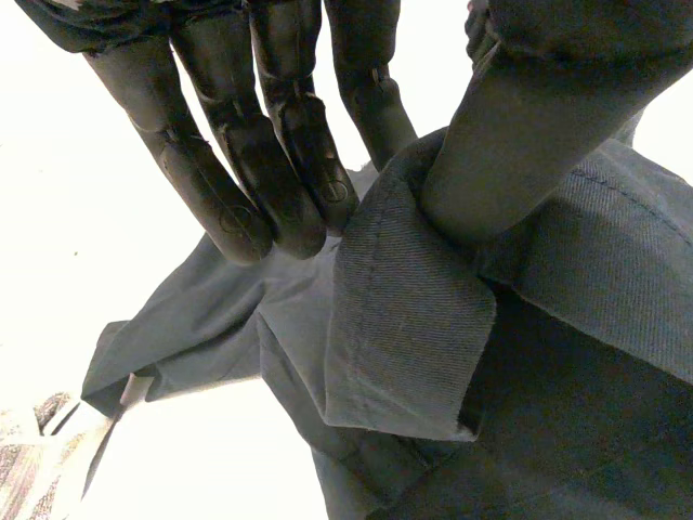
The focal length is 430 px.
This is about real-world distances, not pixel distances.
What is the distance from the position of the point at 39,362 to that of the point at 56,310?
8.1cm

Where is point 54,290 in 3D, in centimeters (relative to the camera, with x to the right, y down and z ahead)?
(-43.0, 4.0, 61.8)

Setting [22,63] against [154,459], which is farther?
[22,63]

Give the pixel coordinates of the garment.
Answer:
[401, 325]

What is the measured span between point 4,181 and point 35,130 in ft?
0.259

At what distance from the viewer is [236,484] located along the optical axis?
0.264 m

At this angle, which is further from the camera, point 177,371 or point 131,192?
point 131,192

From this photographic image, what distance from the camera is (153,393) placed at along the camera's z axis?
1.224 feet

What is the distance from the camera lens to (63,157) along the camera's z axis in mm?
592

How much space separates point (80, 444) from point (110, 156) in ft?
1.392

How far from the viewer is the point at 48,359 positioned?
0.627 m

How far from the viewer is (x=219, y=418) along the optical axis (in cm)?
31.5

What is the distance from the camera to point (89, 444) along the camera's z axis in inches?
14.21

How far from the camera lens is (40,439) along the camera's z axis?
0.400 meters

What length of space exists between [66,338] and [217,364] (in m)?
0.433

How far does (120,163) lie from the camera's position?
2.075 ft

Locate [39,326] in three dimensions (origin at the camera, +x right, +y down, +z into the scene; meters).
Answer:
(-0.451, 0.092, 0.617)
